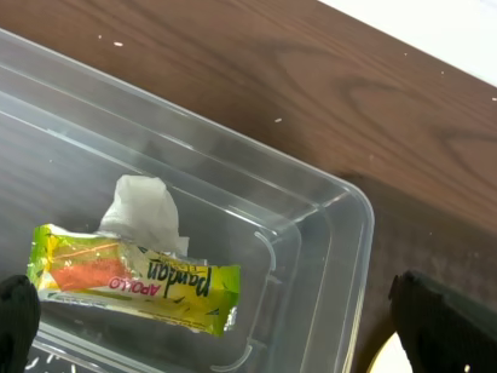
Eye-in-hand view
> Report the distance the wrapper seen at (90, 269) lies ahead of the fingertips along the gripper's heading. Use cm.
About 12.0 cm.
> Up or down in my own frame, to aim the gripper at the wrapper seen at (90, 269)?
Down.
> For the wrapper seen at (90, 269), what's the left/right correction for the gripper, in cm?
Left by 7.7 cm.
